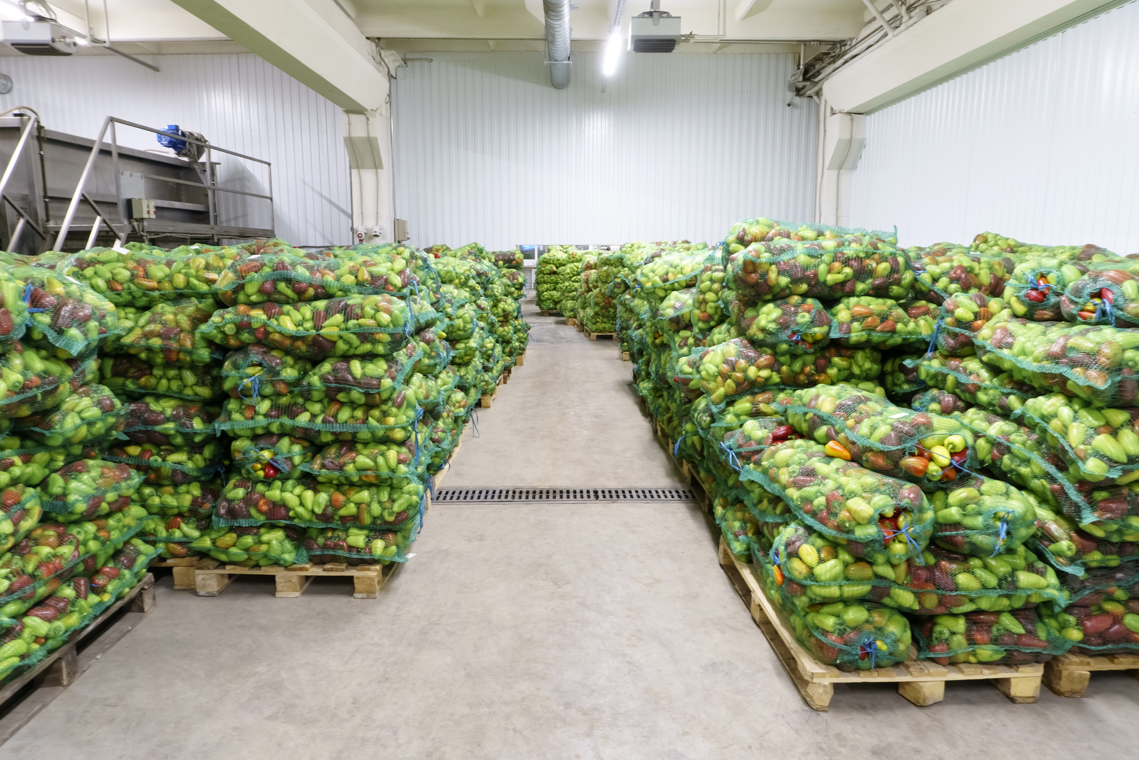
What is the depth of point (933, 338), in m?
3.061
